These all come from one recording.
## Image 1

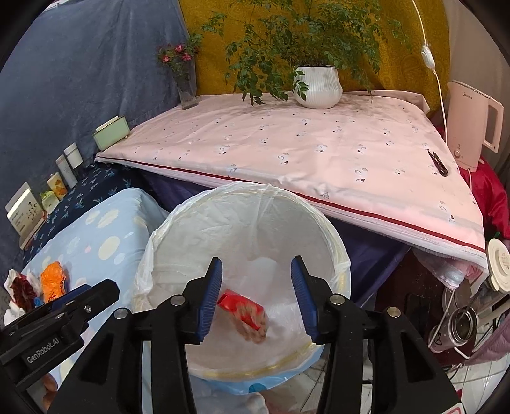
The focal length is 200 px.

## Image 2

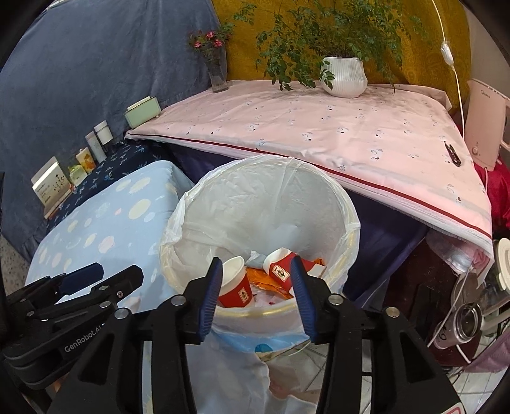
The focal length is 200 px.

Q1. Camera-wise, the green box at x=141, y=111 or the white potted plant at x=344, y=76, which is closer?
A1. the white potted plant

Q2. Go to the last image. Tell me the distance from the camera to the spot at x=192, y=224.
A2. 29.2 cm

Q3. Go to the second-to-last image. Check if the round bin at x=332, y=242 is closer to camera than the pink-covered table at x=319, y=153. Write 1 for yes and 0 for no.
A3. 1

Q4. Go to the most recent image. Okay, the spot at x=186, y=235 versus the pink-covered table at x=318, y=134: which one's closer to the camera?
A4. the spot at x=186, y=235

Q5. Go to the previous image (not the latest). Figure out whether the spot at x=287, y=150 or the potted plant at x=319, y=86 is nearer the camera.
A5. the spot at x=287, y=150

